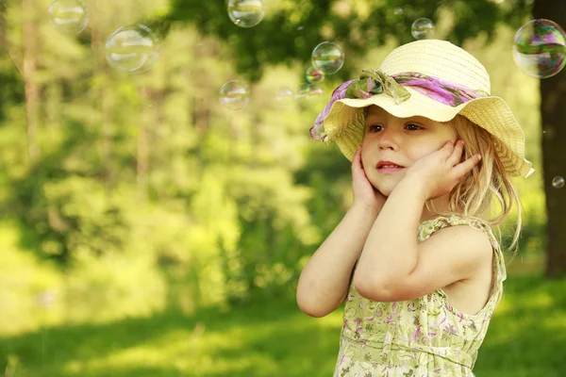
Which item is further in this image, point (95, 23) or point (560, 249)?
point (95, 23)

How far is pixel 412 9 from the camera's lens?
6430 millimetres

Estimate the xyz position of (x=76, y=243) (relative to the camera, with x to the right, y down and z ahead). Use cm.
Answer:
(-539, 144, 1756)

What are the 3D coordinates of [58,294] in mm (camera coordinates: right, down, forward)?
(-4791, 2269, 14367)

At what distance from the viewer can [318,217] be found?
7.68 m

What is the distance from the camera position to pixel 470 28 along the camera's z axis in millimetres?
6996

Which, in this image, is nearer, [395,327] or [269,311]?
[395,327]

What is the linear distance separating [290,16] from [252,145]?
16.1m

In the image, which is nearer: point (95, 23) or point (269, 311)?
point (269, 311)

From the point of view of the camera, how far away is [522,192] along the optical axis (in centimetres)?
1658

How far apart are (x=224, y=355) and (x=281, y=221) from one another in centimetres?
1503

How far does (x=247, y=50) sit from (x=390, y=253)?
580 centimetres

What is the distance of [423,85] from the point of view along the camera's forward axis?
1827 mm

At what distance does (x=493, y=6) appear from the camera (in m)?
6.75

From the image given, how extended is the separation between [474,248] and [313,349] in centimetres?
392

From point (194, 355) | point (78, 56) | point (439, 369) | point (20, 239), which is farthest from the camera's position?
point (78, 56)

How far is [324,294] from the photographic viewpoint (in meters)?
1.83

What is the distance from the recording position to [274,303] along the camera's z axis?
7.38 m

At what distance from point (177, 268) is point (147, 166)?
549 centimetres

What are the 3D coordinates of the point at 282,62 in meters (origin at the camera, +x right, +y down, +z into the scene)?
(-0.01, -1.34, 7.15)

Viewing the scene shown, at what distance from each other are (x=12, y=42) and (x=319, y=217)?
15.4 meters

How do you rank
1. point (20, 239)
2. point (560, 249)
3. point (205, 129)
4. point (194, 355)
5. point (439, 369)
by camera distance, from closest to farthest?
point (439, 369) < point (194, 355) < point (560, 249) < point (20, 239) < point (205, 129)

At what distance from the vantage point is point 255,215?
21266 millimetres
